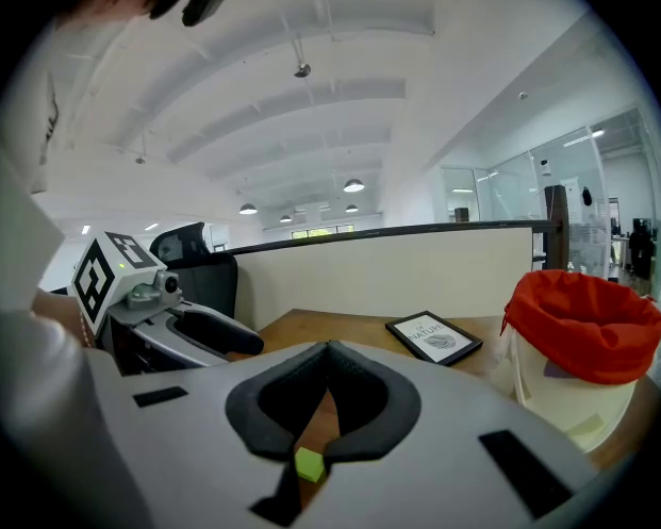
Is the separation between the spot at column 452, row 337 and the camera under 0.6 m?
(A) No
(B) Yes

B

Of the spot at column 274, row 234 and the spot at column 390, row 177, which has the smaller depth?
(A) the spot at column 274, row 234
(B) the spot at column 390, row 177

B

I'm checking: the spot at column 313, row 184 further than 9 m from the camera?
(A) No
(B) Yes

A

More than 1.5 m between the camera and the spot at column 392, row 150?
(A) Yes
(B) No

A

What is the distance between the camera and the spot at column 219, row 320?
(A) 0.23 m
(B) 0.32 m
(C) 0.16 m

C

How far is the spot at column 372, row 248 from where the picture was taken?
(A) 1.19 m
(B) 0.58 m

B

